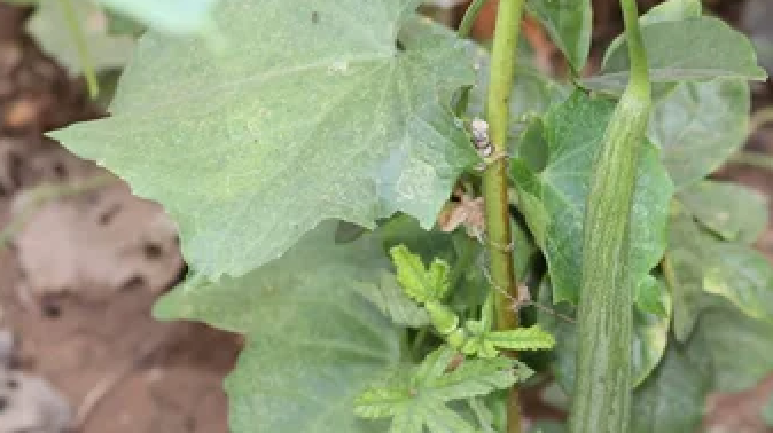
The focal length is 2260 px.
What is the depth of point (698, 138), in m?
0.891
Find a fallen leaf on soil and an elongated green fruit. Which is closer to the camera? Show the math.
Fallen leaf on soil: pixel (97, 246), depth ≈ 117.5 cm
Elongated green fruit: pixel (602, 340), depth ≈ 80.2 cm
Compare the depths: 80.2 < 117.5
Closer: elongated green fruit
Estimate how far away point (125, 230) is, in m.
1.181
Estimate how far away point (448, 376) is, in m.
0.814
